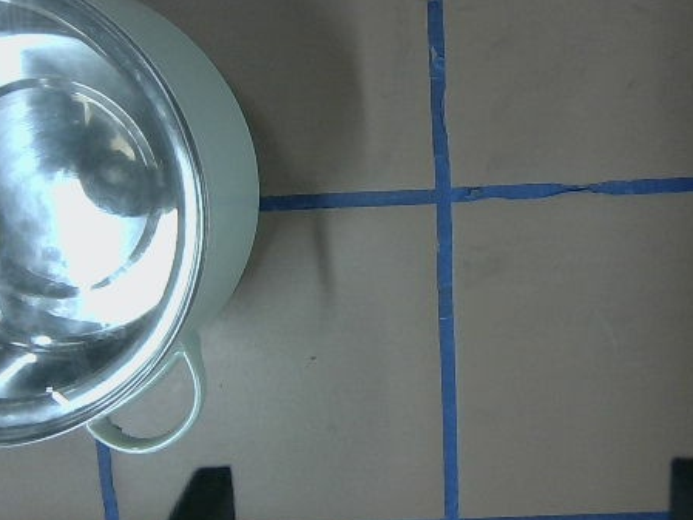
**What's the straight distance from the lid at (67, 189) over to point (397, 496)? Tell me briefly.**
About 303 mm, straight-line.

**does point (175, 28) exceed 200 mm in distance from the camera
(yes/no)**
yes

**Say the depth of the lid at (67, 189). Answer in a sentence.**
The depth is 446 mm.

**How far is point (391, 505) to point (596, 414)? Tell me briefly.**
Straight line: 158 mm.

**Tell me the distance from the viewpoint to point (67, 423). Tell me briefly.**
Close to 373 mm.

